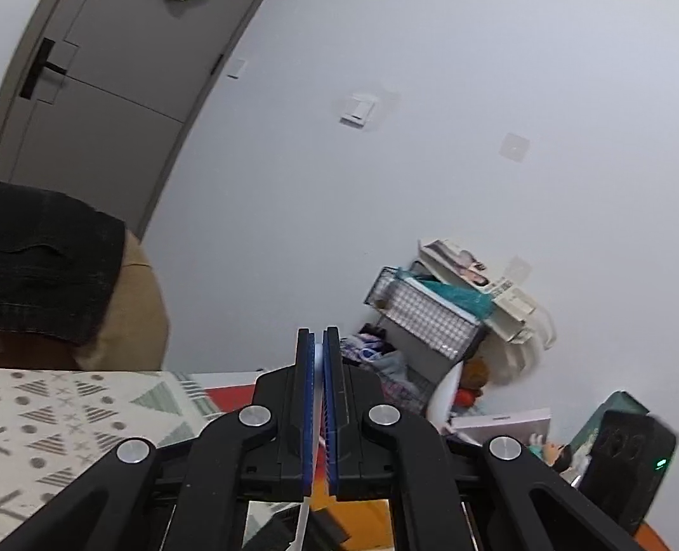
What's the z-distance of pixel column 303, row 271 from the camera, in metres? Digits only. 1.174
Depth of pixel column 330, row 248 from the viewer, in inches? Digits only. 44.5
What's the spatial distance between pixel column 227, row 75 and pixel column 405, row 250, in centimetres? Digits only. 116.1
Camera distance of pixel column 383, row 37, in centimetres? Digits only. 108.5
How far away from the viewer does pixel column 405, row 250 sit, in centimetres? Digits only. 100.2
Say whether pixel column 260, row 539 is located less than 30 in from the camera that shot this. yes
